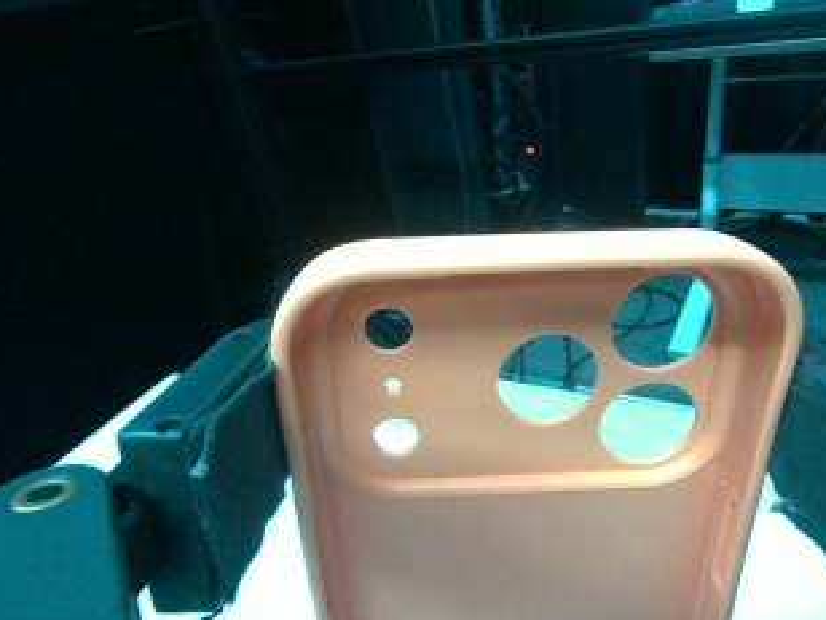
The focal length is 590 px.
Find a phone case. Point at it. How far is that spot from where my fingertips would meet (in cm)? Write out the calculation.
Where the fingertips would meet: pixel (511, 355), depth ≈ 11.2 cm
Phone case: pixel (492, 532), depth ≈ 10.2 cm
Ahead = object depth − fingertip depth = 10.2 − 11.2 = -1.0 cm
Right of the fingertips ≈ -0.4 cm
Down from the fingertips ≈ 3.1 cm
Total distance = √(ahead² + right² + down²) = √((-1.0)² + (-0.4)² + 3.1²) = 3.3 cm
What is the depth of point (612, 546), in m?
0.104
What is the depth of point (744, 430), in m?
0.091
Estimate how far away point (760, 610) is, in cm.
29.7
